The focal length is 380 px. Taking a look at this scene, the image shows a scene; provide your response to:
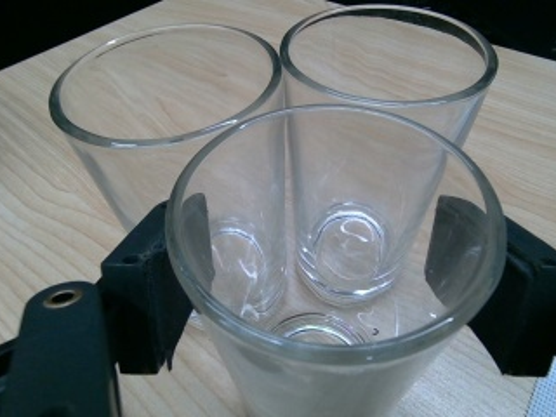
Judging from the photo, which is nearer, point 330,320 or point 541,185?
point 330,320

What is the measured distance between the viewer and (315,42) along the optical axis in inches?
5.06

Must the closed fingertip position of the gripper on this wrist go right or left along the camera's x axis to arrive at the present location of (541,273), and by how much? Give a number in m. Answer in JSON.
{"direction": "right", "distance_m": 0.035}

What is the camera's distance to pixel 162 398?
0.15 m

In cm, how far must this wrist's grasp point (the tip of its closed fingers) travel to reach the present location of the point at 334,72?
6.4

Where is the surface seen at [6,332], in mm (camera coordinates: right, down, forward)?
(-125, 57, 176)

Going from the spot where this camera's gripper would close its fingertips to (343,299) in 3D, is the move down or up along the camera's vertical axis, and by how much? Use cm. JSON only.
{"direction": "down", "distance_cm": 3.2}

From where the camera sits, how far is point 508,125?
10.02 inches

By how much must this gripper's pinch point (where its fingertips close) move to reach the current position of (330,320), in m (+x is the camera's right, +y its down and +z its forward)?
(0.011, 0.043, 0.052)

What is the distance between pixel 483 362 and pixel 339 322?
6.2 centimetres

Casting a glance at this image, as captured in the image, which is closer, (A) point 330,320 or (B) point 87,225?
(A) point 330,320

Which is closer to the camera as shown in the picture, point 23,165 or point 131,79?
point 131,79

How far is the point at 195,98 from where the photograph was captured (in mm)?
140

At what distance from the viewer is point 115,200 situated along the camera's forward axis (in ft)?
0.35

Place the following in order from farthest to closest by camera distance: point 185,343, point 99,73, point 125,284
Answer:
point 185,343, point 99,73, point 125,284

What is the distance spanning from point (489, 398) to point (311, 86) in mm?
139

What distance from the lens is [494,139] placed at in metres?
0.25

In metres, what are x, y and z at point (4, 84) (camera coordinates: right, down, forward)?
(-0.229, -0.104, 0.321)

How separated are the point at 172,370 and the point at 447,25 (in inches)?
6.59

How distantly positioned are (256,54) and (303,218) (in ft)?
0.18

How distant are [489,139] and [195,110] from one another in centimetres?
20.1

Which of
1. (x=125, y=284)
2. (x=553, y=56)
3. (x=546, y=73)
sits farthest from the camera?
(x=553, y=56)

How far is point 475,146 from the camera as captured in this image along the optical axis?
0.794 ft

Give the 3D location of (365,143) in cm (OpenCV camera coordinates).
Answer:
(2.1, -1.6, 9.1)

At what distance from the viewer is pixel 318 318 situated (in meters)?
0.17

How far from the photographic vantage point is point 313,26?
4.97 inches
